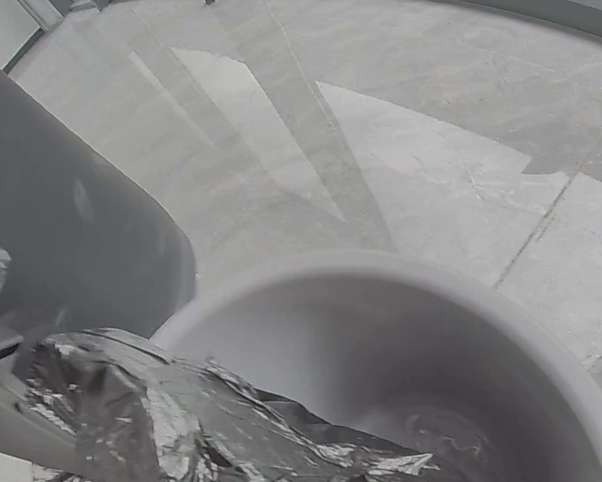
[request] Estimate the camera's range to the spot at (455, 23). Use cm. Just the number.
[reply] 55.5
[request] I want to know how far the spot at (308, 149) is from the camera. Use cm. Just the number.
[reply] 53.2
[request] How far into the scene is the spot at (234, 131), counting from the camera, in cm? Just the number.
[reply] 63.9
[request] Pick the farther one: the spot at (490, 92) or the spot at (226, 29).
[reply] spot at (226, 29)
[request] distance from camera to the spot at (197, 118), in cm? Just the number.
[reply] 72.0
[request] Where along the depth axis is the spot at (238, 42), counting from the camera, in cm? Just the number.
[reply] 82.5
